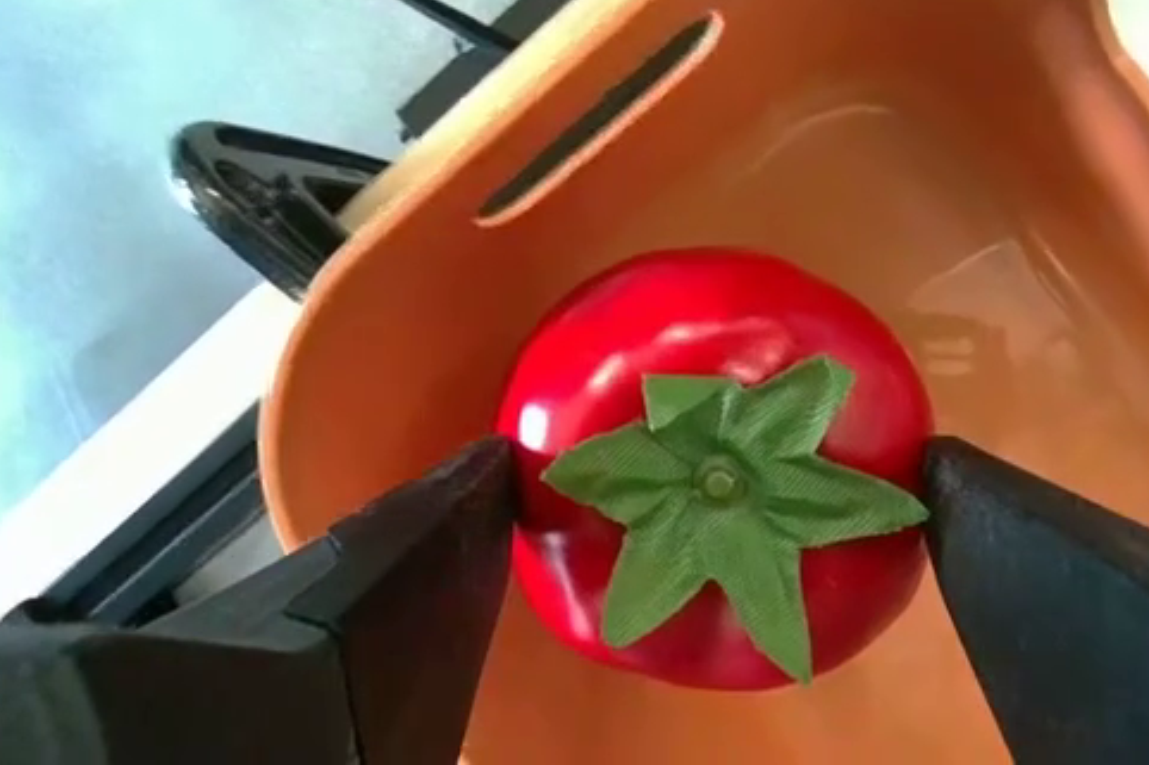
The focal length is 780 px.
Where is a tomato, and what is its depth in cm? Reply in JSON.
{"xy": [716, 415], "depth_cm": 9.0}
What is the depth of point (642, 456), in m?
0.091
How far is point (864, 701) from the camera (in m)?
0.175
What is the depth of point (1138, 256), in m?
0.139
